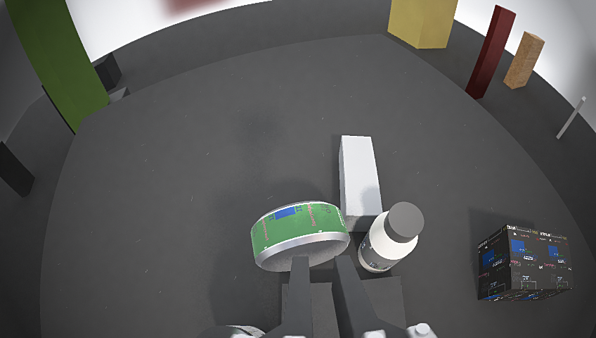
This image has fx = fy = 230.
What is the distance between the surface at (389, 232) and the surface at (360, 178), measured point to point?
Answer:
8.7 centimetres
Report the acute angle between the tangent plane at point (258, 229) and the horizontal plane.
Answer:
48°
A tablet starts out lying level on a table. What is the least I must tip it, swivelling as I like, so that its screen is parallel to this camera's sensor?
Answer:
38°
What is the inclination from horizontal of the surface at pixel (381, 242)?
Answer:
64°
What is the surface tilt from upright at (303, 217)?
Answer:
83°
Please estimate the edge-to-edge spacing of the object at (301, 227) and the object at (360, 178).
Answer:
0.6 centimetres
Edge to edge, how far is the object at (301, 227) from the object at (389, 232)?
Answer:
1.6 centimetres
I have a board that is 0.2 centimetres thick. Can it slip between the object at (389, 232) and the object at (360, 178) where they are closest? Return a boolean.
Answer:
true
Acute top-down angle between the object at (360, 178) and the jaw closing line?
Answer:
86°
